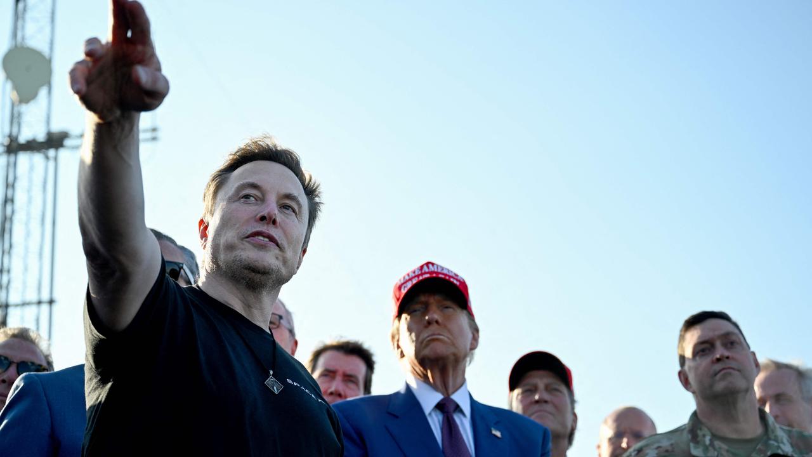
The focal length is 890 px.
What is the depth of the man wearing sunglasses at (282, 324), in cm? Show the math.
Edge pixels: (280, 299), (291, 355)
Real span: about 36.4 cm
Span in pixels = sqrt((291 - 280)^2 + (355 - 299)^2) = 57 px
Depth = focal length * real span / span in pixels = 890 * 36.4 / 57 = 568.4 cm
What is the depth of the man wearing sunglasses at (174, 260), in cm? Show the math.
Edge pixels: (150, 228), (195, 284)
Real span: about 32.6 cm
Span in pixels = sqrt((195 - 150)^2 + (284 - 228)^2) = 72 px
Depth = focal length * real span / span in pixels = 890 * 32.6 / 72 = 403.0 cm
